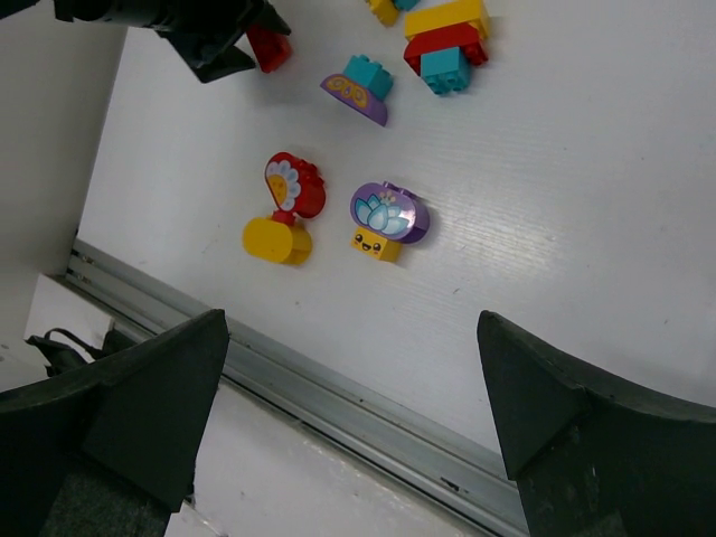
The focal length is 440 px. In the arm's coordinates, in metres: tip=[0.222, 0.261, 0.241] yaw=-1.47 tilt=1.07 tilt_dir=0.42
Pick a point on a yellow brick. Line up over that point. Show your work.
Yellow brick: at (439, 21)
Where the gripper would land: (504, 317)
Error right in the image ≈ -0.035 m
Error up in the image ≈ 0.236 m
Image right, in the arm's axes = (cos(yaw), sin(yaw)) = (cos(-1.47), sin(-1.47)) = (0.101, -0.995)
Image up, in the arm's axes = (-sin(yaw), cos(yaw)) = (0.995, 0.101)
Move = error right · image right + error up · image up = -0.035 · (0.101, -0.995) + 0.236 · (0.995, 0.101) = (0.231, 0.059) m
Target = tip + move = (0.222, 0.261) + (0.231, 0.059) = (0.453, 0.320) m
Distance to move = √(0.231² + 0.059²) = 0.238 m
Already lined up (within 0.02 m)? 0.238 ≥ 0.02, so no
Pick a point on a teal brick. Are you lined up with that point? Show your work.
Teal brick: at (445, 72)
Where the gripper would land: (504, 317)
Error right in the image ≈ -0.031 m
Error up in the image ≈ 0.192 m
Image right, in the arm's axes = (cos(yaw), sin(yaw)) = (cos(-1.47), sin(-1.47)) = (0.101, -0.995)
Image up, in the arm's axes = (-sin(yaw), cos(yaw)) = (0.995, 0.101)
Move = error right · image right + error up · image up = -0.031 · (0.101, -0.995) + 0.192 · (0.995, 0.101) = (0.188, 0.050) m
Target = tip + move = (0.222, 0.261) + (0.188, 0.050) = (0.410, 0.311) m
Distance to move = √(0.188² + 0.050²) = 0.195 m
Lined up (within 0.02 m)? 0.195 ≥ 0.02, so no
